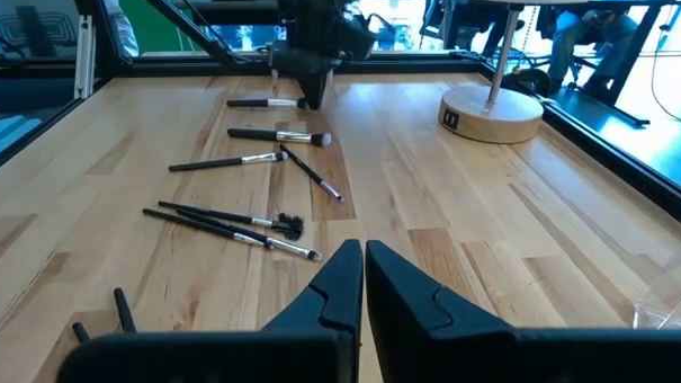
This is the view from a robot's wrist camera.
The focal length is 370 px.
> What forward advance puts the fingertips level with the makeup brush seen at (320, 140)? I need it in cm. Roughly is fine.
37 centimeters
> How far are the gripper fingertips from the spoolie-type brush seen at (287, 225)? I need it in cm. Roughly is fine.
24 centimeters
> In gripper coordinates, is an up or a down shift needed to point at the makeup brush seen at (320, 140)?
Down
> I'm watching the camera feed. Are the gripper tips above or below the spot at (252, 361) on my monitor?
Above
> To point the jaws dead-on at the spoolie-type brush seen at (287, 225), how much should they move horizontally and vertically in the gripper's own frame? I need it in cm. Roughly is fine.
Left 5 centimeters; down 9 centimeters
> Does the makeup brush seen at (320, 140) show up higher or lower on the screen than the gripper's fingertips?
Higher
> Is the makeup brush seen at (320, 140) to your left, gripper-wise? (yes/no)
Yes
